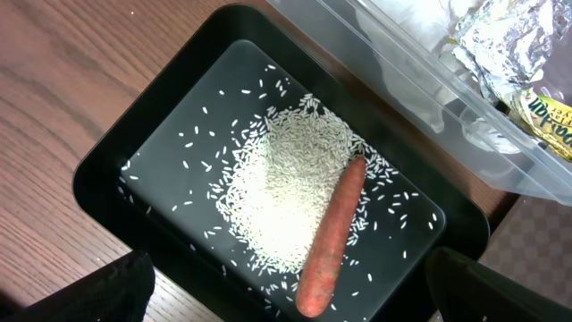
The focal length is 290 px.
Input: Measuring each object's horizontal distance from the right edge of the image, which is farther, the carrot at pixel x=332, y=234 or the yellow-green wrapper at pixel x=550, y=111?
Output: The carrot
Input: Could the gripper sweep through the whole left half of the photo and hit the part of the black tray at pixel x=180, y=107?
Output: Yes
Input: After img = np.flipud(img), which side of the carrot at pixel x=332, y=234 is the yellow-green wrapper at pixel x=550, y=111 on, left or right?
Output: Right
Input: Which of the carrot at pixel x=332, y=234 or the yellow-green wrapper at pixel x=550, y=111 would a wiper moving upward from the image's bottom border reach sooner?
Output: The carrot
